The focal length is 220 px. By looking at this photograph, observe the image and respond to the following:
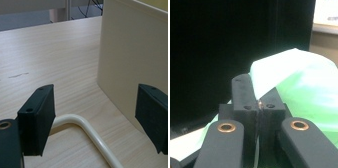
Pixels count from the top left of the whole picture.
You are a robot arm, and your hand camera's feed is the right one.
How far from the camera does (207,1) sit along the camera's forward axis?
3.962ft

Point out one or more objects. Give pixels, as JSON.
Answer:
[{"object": "green plastic bag", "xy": [318, 100]}]

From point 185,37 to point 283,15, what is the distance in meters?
0.620

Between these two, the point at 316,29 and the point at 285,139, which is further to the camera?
the point at 316,29

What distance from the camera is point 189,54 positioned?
1243 millimetres

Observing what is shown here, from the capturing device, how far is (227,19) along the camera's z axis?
132.2 centimetres

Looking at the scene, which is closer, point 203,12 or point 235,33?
point 203,12

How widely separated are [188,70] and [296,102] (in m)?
1.222

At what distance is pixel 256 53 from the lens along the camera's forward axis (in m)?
1.549

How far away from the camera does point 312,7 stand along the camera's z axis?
128.7 cm

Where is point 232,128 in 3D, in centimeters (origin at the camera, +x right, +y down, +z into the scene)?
(-0.7, 1.5, 7.2)

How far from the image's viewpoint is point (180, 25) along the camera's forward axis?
1.157 metres

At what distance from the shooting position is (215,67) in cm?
137.7

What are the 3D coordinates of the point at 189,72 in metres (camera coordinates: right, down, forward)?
(-0.390, -0.069, 1.280)

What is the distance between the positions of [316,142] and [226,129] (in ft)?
0.091

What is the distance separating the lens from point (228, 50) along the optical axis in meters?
1.396

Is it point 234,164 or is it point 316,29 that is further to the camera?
point 316,29

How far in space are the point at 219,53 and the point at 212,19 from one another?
0.217 meters
